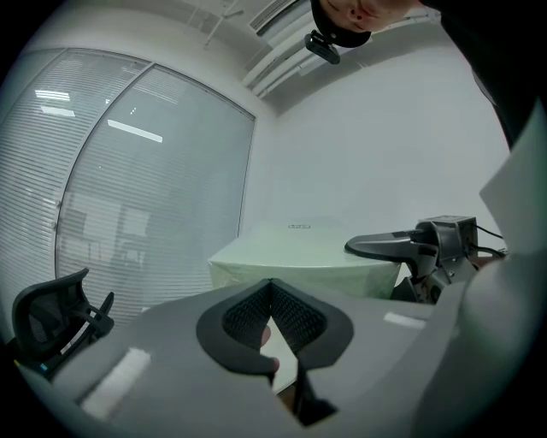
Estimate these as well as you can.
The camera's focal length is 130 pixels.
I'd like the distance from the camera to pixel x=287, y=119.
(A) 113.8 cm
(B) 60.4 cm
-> A
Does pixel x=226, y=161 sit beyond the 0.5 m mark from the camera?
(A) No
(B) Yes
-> B
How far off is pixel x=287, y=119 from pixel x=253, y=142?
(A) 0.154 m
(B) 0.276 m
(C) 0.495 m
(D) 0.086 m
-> C
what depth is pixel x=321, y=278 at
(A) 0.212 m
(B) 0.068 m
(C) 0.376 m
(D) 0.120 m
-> D
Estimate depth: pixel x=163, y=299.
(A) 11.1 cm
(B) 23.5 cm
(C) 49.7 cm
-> C
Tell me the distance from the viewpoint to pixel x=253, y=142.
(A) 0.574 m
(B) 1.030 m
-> B
